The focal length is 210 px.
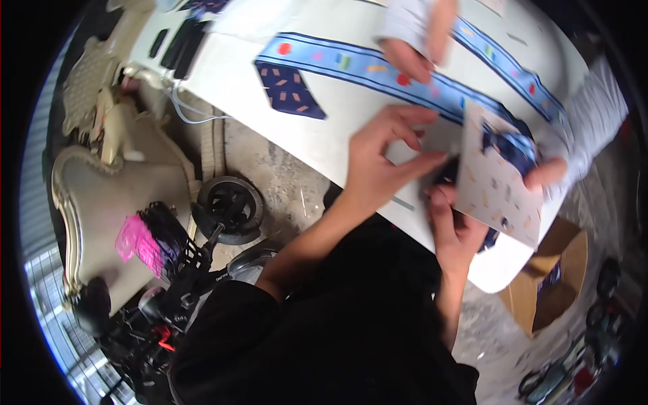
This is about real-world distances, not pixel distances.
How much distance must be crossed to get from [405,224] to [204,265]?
814 millimetres

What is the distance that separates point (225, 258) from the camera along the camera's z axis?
4.260 feet

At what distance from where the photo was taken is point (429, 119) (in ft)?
0.63

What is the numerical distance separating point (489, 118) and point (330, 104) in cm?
21.5

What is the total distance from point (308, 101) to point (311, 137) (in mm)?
55

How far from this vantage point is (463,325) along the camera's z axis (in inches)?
43.02

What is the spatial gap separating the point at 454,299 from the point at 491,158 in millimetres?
221

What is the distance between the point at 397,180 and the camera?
0.21m

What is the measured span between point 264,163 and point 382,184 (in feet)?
3.41

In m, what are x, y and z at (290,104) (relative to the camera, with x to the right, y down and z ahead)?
(-0.071, -0.159, 0.283)

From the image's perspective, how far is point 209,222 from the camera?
79.9 centimetres

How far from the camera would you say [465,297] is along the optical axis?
1.00m

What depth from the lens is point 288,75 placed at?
0.893ft

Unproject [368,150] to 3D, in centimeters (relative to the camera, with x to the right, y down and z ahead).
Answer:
(3.2, -5.9, 20.2)

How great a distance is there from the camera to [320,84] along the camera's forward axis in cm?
26.9

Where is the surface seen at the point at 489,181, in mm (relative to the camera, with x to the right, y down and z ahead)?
(132, -24, 142)

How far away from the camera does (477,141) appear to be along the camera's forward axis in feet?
0.49
